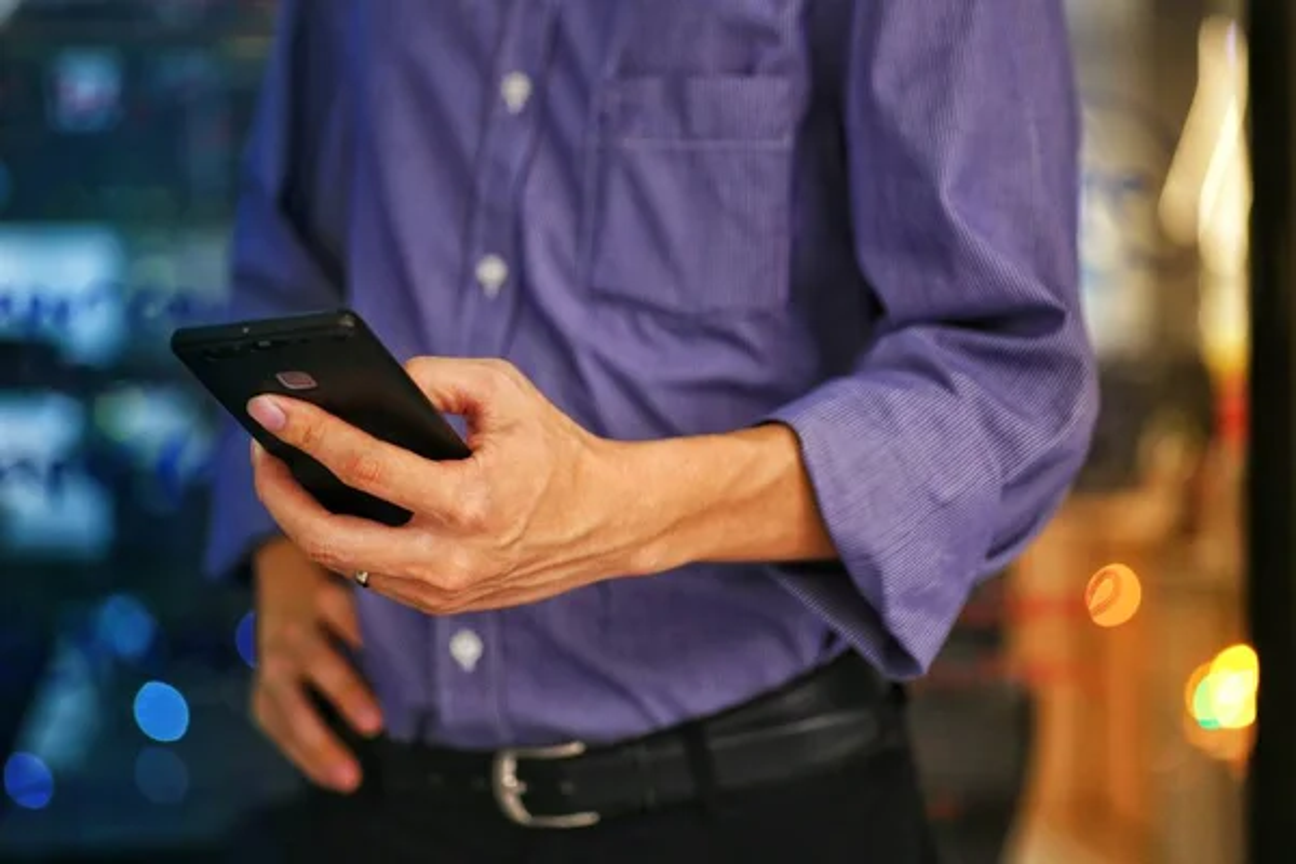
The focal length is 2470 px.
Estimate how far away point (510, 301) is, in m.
1.306
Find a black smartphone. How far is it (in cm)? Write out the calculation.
Location: (325, 383)
Endpoints: (186, 327), (465, 456)
Size in the image = √((465 − 186)² + (456 − 327)²) = 307 px
Physical size ≈ 13.1 cm
Depth = focal length × physical size / size in the image = 2470 × 13.1 / 307 = 105.4 cm
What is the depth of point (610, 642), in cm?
128.8
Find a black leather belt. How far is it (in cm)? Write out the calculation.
Location: (659, 759)
Endpoints: (361, 793), (901, 716)
Size in the image = √((901 − 361)² + (793 − 716)²) = 545 px
Physical size ≈ 28.3 cm
Depth = focal length × physical size / size in the image = 2470 × 28.3 / 545 = 128.3 cm
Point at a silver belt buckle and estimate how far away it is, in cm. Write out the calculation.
Location: (517, 789)
Endpoints: (495, 757), (588, 826)
Size in the image = √((588 − 495)² + (826 − 757)²) = 116 px
Physical size ≈ 6.0 cm
Depth = focal length × physical size / size in the image = 2470 × 6.0 / 116 = 127.8 cm
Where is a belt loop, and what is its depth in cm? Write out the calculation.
Location: (703, 765)
Endpoints: (690, 724), (713, 815)
Size in the image = √((713 − 690)² + (815 − 724)²) = 94 px
Physical size ≈ 4.8 cm
Depth = focal length × physical size / size in the image = 2470 × 4.8 / 94 = 126.1 cm
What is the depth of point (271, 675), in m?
1.429
